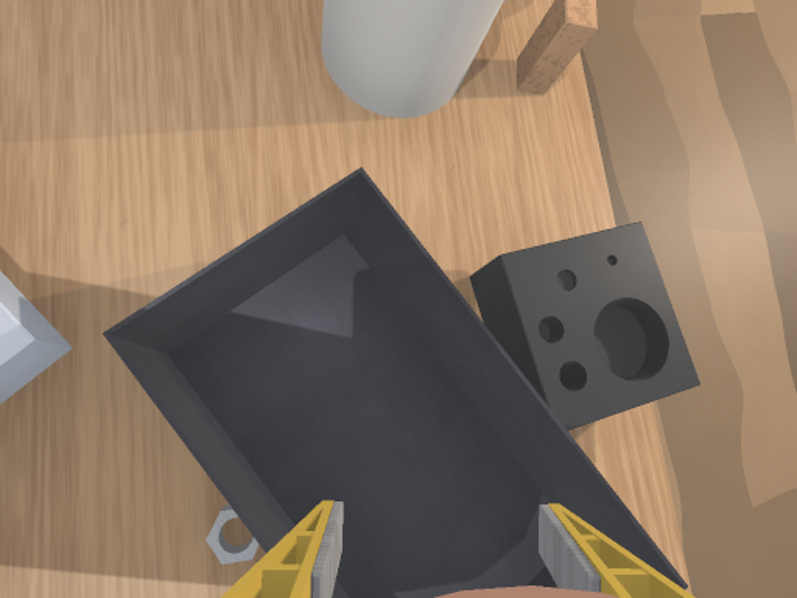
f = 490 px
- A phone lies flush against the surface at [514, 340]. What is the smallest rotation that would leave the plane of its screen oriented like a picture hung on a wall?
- around 0 degrees
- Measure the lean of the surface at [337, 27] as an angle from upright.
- around 0 degrees
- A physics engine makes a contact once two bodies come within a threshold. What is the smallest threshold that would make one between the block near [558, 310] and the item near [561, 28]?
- around 3 in
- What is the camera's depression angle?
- around 74 degrees
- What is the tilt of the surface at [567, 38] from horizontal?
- around 90 degrees
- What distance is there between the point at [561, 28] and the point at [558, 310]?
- around 5 in
